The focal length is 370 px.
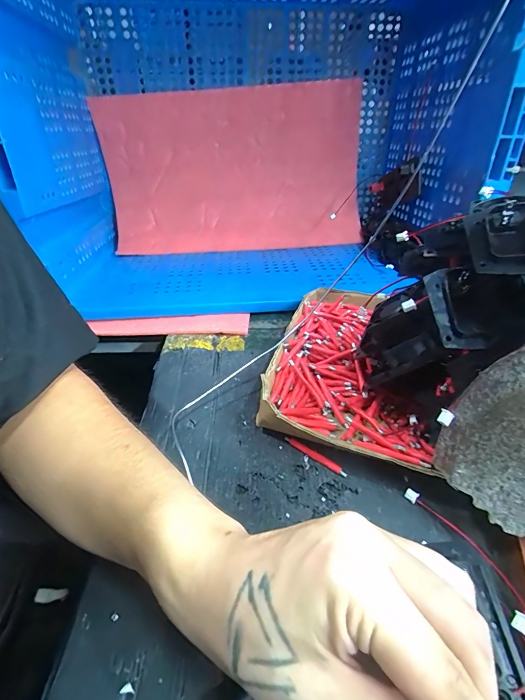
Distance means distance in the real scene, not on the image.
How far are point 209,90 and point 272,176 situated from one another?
0.175m

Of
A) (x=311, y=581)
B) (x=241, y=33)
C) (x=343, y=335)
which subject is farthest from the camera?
(x=241, y=33)

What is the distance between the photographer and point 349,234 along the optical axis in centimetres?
70.1

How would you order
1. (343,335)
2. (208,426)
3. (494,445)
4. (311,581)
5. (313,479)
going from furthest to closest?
1. (343,335)
2. (208,426)
3. (313,479)
4. (494,445)
5. (311,581)

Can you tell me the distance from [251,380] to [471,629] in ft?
0.874

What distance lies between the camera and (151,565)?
0.605 feet

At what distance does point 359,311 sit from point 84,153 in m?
0.489

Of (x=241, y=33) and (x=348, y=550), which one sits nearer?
(x=348, y=550)

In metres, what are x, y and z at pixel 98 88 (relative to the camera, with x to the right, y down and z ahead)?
(-0.264, -0.421, 0.592)

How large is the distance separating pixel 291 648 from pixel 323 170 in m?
0.686

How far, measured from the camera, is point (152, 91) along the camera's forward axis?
614 mm

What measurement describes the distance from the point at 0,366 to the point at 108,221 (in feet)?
1.668

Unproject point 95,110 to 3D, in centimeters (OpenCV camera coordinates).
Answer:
(-27.3, -39.1, 60.2)

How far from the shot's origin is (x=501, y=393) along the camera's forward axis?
188mm

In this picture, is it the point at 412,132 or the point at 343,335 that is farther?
the point at 412,132

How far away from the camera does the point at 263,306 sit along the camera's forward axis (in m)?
0.492

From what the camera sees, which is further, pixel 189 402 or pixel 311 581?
pixel 189 402

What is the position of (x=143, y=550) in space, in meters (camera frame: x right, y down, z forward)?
(-0.061, 0.103, 0.189)

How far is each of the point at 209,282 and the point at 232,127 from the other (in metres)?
0.313

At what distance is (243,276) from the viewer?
1.878 ft

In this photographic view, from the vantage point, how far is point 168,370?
0.391m

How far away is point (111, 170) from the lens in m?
0.645

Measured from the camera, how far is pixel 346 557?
140 millimetres
